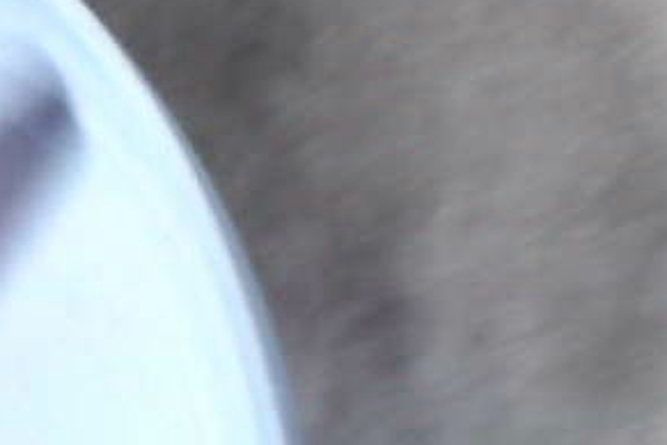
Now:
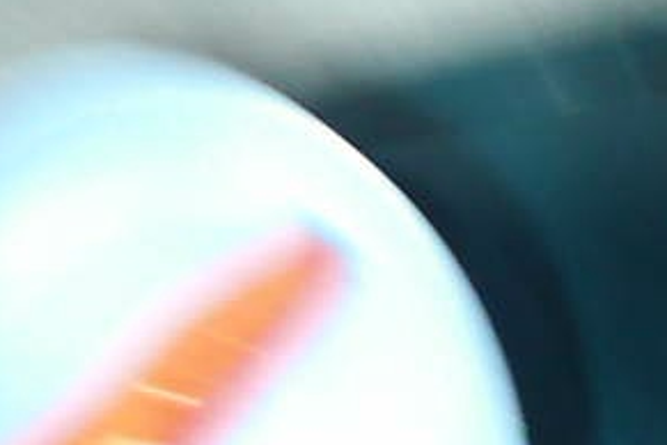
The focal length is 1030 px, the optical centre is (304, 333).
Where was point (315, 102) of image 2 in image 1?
out of view
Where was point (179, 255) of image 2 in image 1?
out of view
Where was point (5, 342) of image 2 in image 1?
out of view
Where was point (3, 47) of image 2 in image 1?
out of view
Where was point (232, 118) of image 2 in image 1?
out of view
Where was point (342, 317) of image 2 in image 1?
out of view
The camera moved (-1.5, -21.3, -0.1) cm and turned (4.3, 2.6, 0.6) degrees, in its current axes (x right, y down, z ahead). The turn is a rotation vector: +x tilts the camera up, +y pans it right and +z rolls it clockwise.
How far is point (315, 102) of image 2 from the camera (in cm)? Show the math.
In image 1: out of view, so can't triangulate
Depth by eye ~ 24.6 cm
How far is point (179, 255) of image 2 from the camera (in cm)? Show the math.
In image 1: out of view, so can't triangulate
Depth by eye ~ 24.8 cm
